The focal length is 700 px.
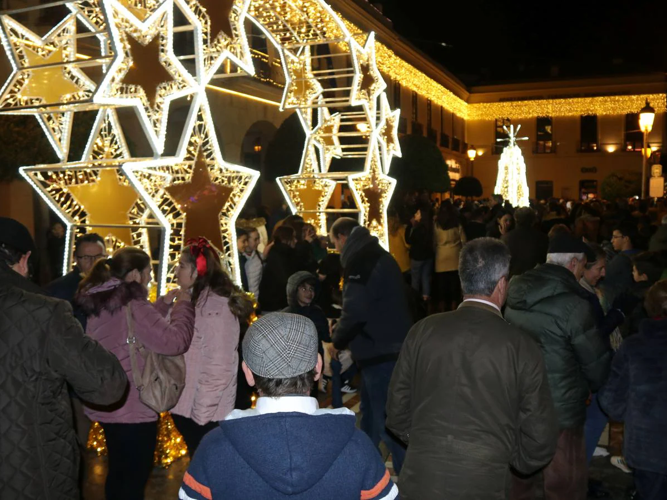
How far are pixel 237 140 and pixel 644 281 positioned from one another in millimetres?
14733

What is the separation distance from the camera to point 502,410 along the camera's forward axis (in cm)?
286

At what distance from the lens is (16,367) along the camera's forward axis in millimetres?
2776

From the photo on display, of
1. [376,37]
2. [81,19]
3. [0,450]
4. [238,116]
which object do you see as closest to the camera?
[0,450]

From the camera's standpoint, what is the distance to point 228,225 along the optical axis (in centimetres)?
587

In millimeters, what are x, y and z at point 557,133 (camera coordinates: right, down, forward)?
(15281, -7934, 47545)

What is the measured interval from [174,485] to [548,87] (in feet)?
153

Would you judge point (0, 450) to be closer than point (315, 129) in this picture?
Yes

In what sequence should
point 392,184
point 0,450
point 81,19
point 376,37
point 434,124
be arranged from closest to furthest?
1. point 0,450
2. point 81,19
3. point 392,184
4. point 376,37
5. point 434,124

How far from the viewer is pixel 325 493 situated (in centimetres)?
186

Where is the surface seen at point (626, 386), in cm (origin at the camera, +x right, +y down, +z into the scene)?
(163, 76, 388)

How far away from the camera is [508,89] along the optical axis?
47.7 metres

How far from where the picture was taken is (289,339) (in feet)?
6.51

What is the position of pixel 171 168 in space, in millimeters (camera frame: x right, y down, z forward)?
(-1242, -624, 5395)

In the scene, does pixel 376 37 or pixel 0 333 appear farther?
pixel 376 37

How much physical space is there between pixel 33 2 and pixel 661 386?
12.7 meters

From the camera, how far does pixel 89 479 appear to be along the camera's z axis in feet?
17.3

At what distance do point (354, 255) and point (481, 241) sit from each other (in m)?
2.06

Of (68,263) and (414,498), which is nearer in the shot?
(414,498)

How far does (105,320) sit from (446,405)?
6.46 feet

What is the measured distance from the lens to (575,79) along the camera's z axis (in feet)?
152

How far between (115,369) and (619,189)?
99.7 feet

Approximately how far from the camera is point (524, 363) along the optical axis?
2.84 meters
